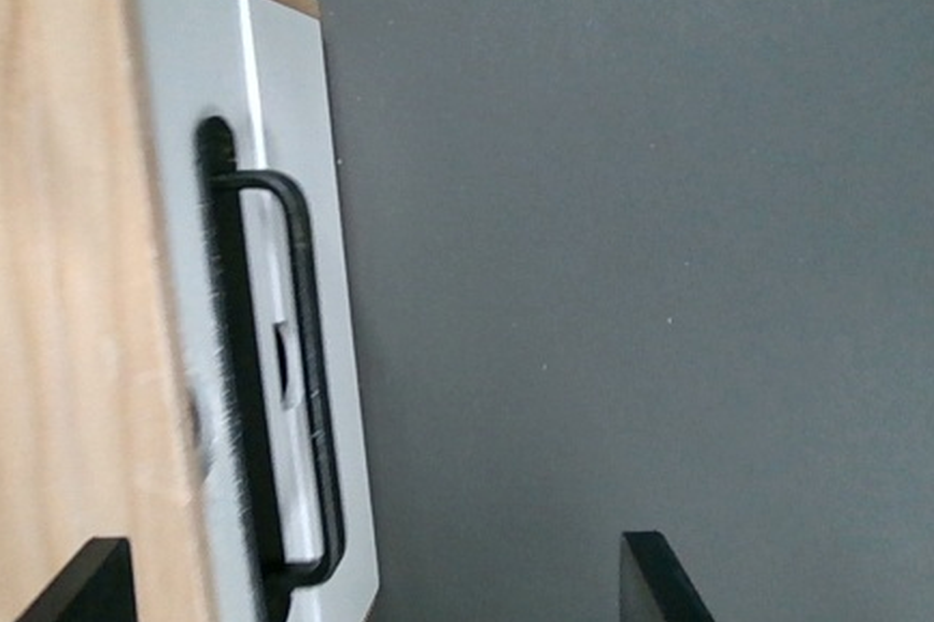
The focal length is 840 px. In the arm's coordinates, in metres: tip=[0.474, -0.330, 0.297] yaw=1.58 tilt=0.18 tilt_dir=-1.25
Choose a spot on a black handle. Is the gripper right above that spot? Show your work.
Black handle: at (280, 577)
Spot straight below the gripper: (509, 307)
Gap right in the picture ≈ -0.079 m
Gap up in the picture ≈ -0.081 m
Picture right, in the arm's axes = (cos(yaw), sin(yaw)) = (cos(1.58), sin(1.58)) = (-0.009, 1.000)
Picture up, in the arm's axes = (-sin(yaw), cos(yaw)) = (-1.000, -0.009)
Move = gap right × picture right + gap up × picture up = -0.079 × (-0.009, 1.000) + (-0.081) × (-1.000, -0.009) = (0.082, -0.078) m
Goal = tip + move = (0.474, -0.330) + (0.082, -0.078) = (0.556, -0.408) m
Distance to move = √(0.082² + (-0.078)²) = 0.113 m
Lined up (within 0.02 m)? 0.113 ≥ 0.02, so no
